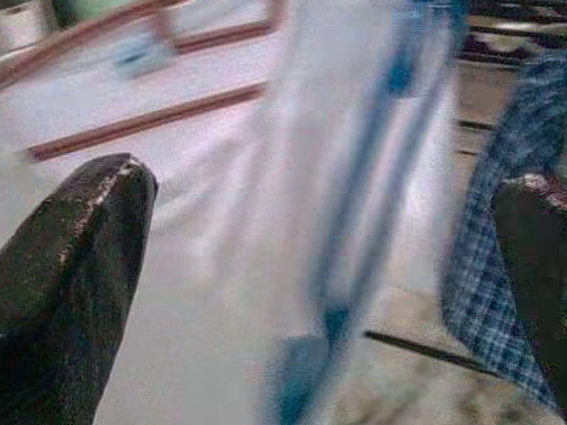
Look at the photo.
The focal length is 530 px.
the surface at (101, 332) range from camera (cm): 7.6
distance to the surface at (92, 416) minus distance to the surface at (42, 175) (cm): -22.1
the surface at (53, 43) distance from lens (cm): 27.7
